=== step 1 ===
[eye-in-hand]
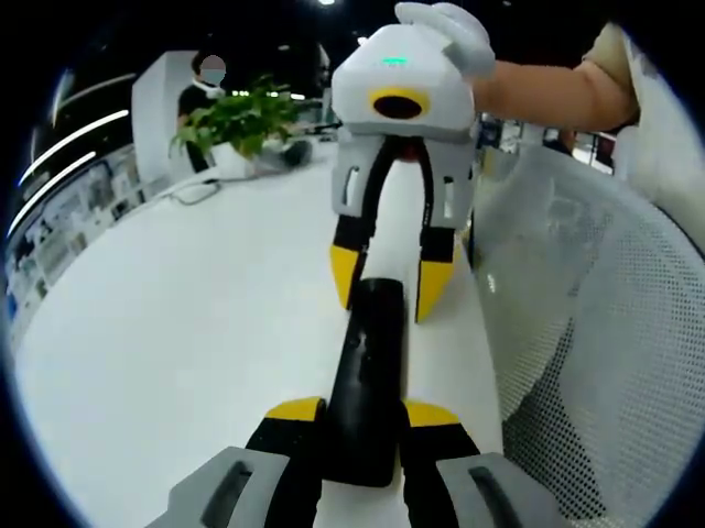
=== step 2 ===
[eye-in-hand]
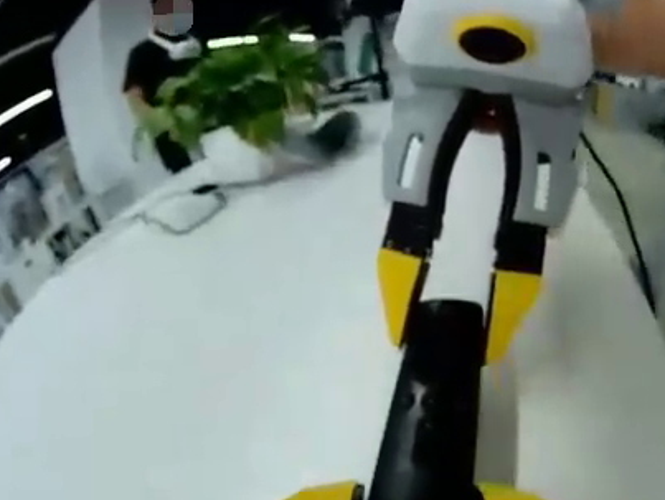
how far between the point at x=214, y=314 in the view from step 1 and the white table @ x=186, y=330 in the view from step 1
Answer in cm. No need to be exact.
3 cm

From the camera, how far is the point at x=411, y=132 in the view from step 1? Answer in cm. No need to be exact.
12 cm

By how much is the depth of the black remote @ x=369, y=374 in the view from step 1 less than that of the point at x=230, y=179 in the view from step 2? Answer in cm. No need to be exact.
61 cm

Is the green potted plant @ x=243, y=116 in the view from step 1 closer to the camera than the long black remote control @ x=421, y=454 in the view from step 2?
No

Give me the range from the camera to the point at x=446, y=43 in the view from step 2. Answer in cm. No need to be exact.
11 cm

